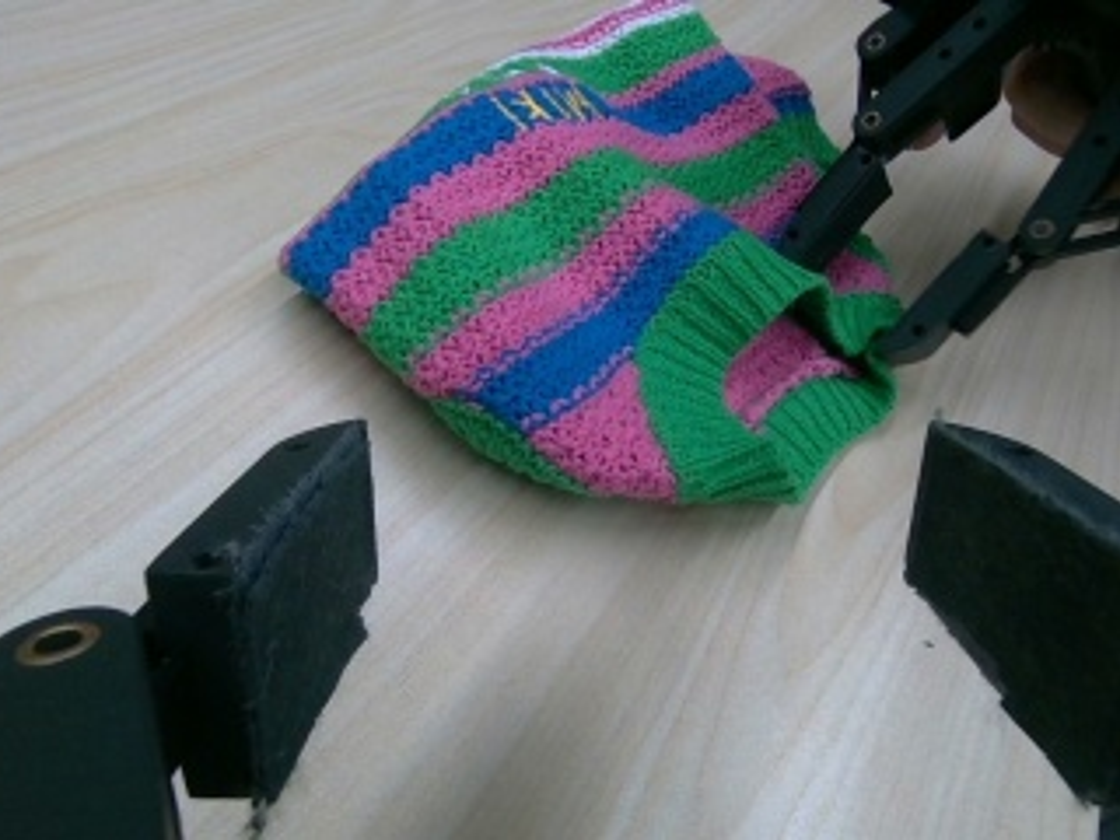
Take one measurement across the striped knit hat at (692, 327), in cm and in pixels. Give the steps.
True size ≈ 12.6 cm
Endpoints: (458, 93), (827, 461)
Size in pixels = √((827 − 458)² + (461 − 93)²) = 521 px
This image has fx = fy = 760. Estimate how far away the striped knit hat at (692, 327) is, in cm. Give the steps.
Distance = focal length × true size / size in pixels = 760 × 12.6 / 521 = 18.4 cm
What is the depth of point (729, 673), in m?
0.152
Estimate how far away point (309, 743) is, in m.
0.127
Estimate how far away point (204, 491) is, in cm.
15.0
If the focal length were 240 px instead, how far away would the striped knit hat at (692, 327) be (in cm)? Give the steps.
Distance = focal length × true size / size in pixels = 240 × 12.6 / 521 = 5.8 cm
